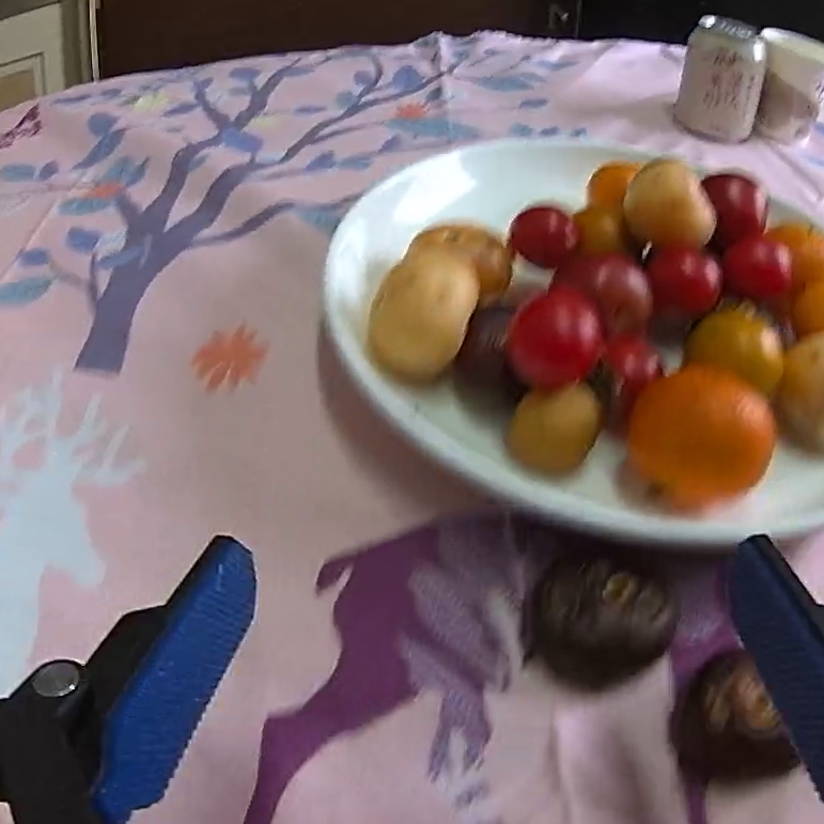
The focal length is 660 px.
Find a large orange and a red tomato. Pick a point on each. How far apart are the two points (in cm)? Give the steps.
Large orange: at (703, 435), depth ≈ 18.3 cm
Red tomato: at (555, 339), depth ≈ 19.6 cm
Difference in the image plane ≈ 5.1 cm
Depth difference = 19.6 - 18.3 = 1.3 cm
Straight-line distance = √(difference in the image plane² + depth difference²) = √(5.1² + 1.3²) = 5.3 cm
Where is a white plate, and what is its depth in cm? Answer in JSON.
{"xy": [484, 185], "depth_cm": 32.6}
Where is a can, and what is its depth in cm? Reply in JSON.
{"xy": [721, 83], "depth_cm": 44.4}
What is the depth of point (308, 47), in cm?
104.3
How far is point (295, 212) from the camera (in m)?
0.335
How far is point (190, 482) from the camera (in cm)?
20.7
